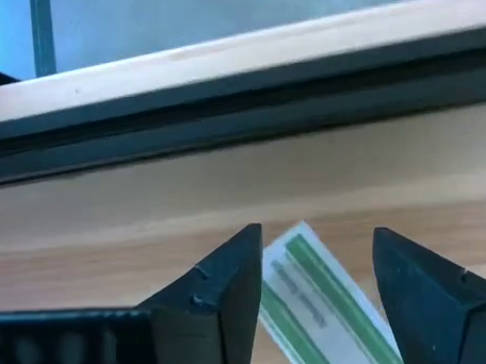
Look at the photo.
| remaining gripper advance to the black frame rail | 1.7 centimeters. |
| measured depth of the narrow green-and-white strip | 12.0 centimeters. |
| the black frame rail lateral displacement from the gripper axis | Left 1.1 centimeters. |
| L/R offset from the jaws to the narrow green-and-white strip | Left 0.2 centimeters. |
